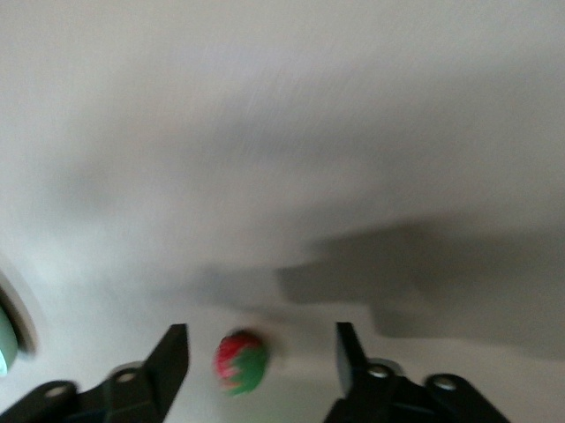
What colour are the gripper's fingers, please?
Black
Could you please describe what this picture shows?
A small strawberry-like object sits on a pale surface between two black gripper fingers, with soft shadows on the surface and part of a pale green object at the left edge.
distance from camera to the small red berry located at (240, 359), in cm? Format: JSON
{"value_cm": 19.1}
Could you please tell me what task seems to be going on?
Apparently picking up a small object
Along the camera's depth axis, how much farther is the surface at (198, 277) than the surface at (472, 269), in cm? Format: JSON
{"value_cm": 8.2}
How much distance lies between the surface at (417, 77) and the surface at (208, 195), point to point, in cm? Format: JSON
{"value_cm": 11.4}
